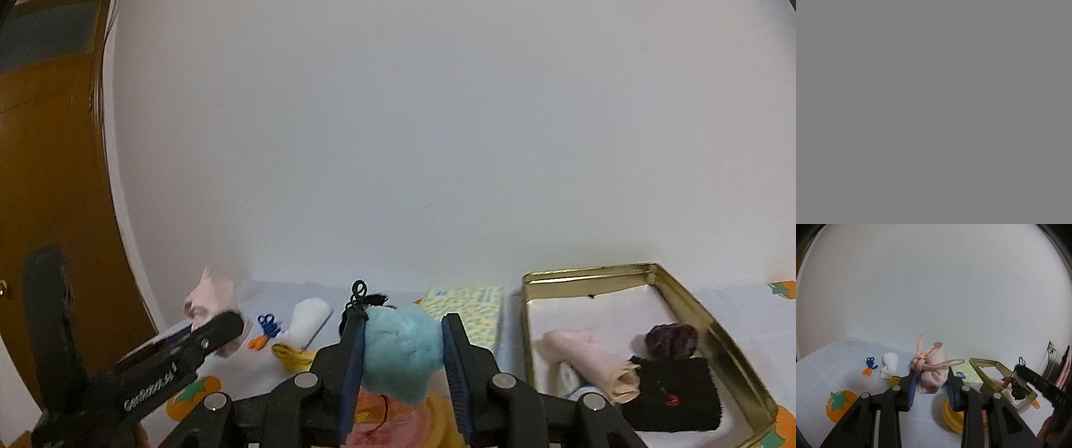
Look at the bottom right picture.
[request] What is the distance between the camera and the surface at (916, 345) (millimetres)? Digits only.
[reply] 422
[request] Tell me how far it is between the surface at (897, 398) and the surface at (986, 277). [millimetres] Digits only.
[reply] 464
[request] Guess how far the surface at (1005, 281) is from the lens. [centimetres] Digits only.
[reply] 32.7
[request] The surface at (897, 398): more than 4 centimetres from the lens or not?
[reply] Yes.
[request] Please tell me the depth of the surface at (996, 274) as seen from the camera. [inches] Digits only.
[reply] 12.5
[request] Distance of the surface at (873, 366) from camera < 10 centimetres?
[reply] No.
